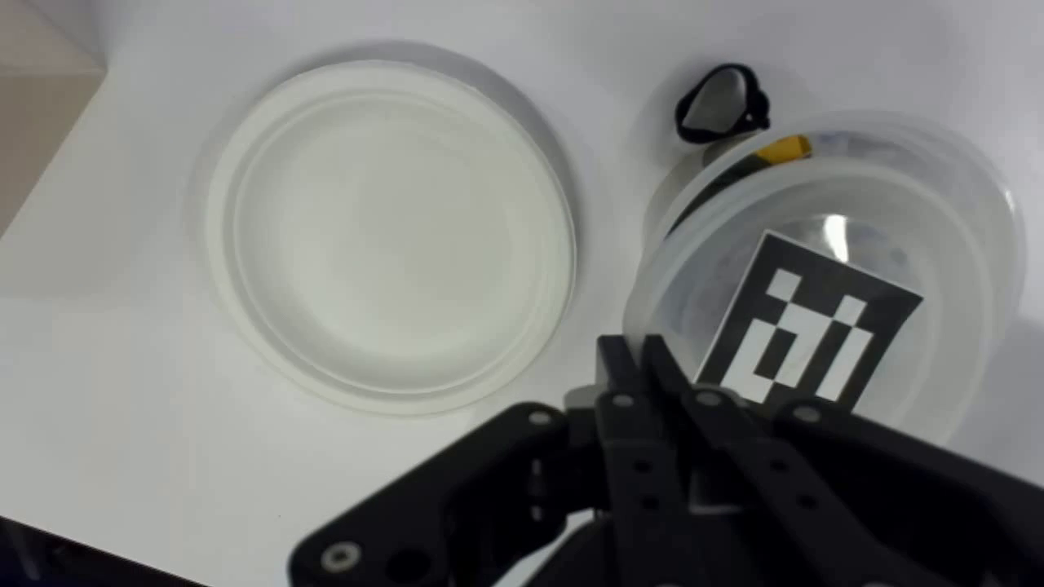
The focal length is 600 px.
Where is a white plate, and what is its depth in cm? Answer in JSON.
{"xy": [391, 237], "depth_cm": 24.6}
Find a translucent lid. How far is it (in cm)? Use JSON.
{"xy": [938, 326], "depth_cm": 17.5}
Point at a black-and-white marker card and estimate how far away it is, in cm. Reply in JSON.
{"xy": [803, 321], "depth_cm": 17.6}
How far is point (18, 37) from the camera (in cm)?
20.1
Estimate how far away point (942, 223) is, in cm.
16.2
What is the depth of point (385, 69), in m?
0.215
